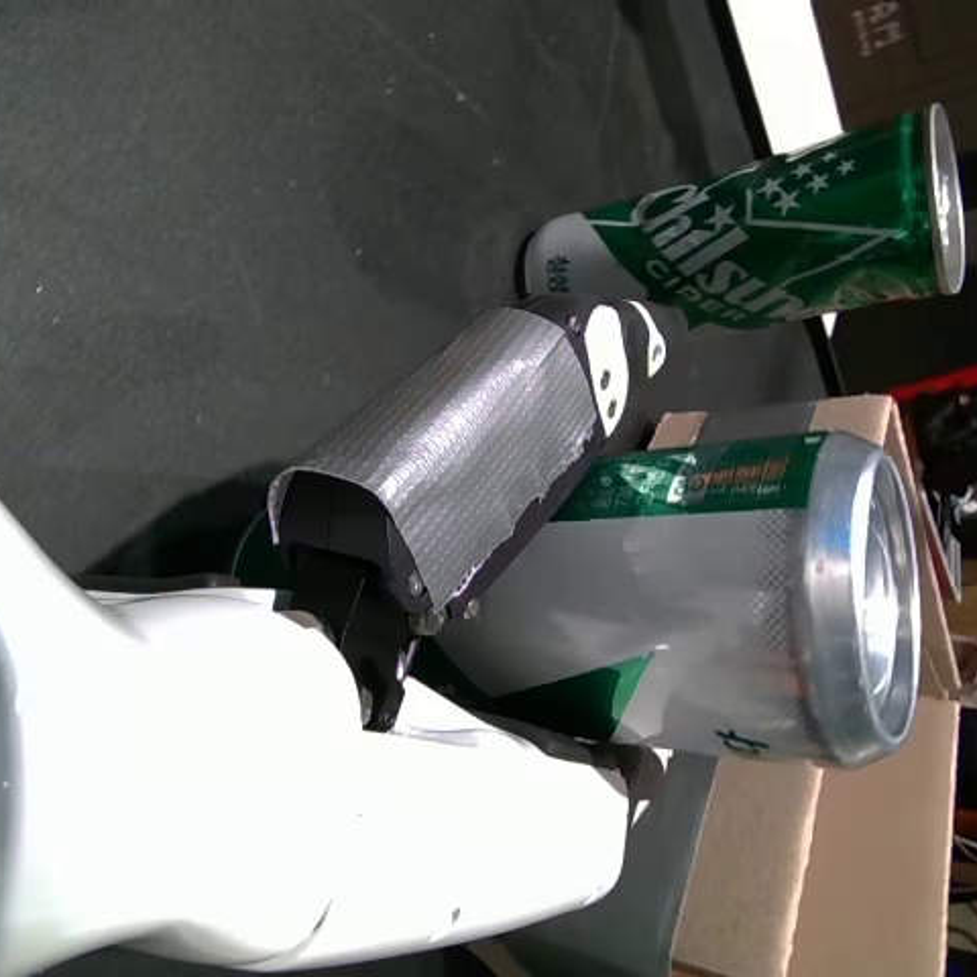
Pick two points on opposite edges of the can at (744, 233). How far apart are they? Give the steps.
True size ≈ 4.7 cm
Opposite edges: (727, 173), (771, 321)
Apparent size = √((771 − 727)² + (321 − 173)²) = 154 px
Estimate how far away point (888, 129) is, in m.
0.215
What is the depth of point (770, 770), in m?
0.207
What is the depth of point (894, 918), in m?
0.334
